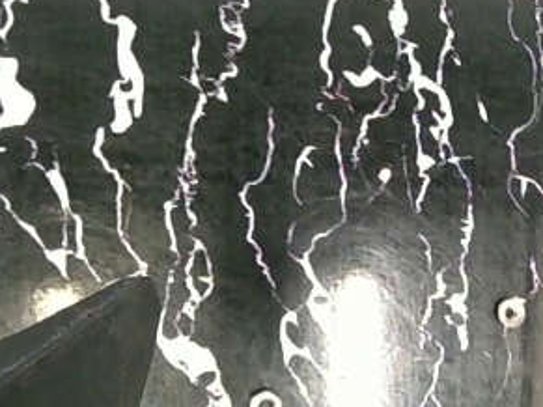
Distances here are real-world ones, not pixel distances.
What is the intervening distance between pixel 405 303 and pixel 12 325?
0.173 m

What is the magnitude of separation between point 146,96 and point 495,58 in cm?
16.8

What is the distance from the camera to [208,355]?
1.083 ft

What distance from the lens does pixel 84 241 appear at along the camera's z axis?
33.0 centimetres

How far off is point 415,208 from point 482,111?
0.195ft

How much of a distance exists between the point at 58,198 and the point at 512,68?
0.727ft

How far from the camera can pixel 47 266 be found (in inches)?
12.91

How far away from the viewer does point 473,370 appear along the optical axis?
0.338m

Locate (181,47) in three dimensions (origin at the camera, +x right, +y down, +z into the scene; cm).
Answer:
(-4.0, -7.1, 33.9)

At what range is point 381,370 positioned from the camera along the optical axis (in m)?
0.335

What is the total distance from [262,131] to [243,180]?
24mm

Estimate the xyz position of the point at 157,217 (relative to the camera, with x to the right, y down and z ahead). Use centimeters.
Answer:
(-4.9, 0.6, 33.3)

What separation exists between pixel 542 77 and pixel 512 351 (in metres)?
0.138

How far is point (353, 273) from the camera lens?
0.338 meters

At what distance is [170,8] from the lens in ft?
1.116

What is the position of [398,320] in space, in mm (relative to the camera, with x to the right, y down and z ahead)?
(60, 55, 338)

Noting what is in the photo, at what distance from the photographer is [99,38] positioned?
33.7 cm

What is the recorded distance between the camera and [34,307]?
0.326 meters
